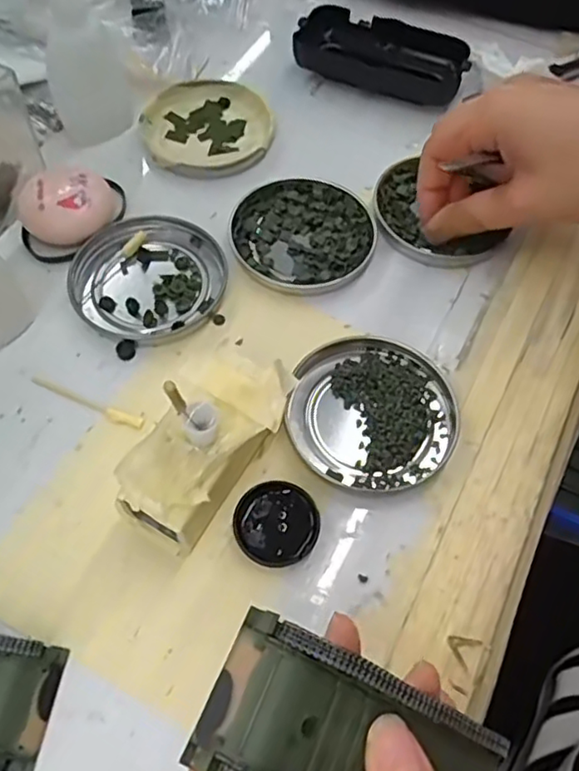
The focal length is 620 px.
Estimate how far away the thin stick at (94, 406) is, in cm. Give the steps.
Opposite edges: (32, 381), (144, 424)
Physical size ~ 5.6 cm
Size in the image = sqrt((144 - 32)**2 + (424 - 381)**2) = 120 px
Depth = focal length * physical size / size in the image = 620 * 5.6 / 120 = 28.9 cm
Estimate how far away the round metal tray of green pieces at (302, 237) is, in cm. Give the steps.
Opposite edges: (229, 236), (377, 236)
Physical size ~ 8.2 cm
Size in the image = 377 - 229 = 148 px
Depth = focal length * physical size / size in the image = 620 * 8.2 / 148 = 34.4 cm
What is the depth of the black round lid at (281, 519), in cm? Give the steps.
Opposite edges: (232, 524), (320, 524)
Physical size ~ 3.7 cm
Size in the image = 320 - 232 = 88 px
Depth = focal length * physical size / size in the image = 620 * 3.7 / 88 = 26.1 cm
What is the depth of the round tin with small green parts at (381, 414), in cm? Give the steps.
Opposite edges: (283, 416), (458, 416)
Physical size ~ 8.2 cm
Size in the image = 458 - 283 = 175 px
Depth = focal length * physical size / size in the image = 620 * 8.2 / 175 = 29.1 cm
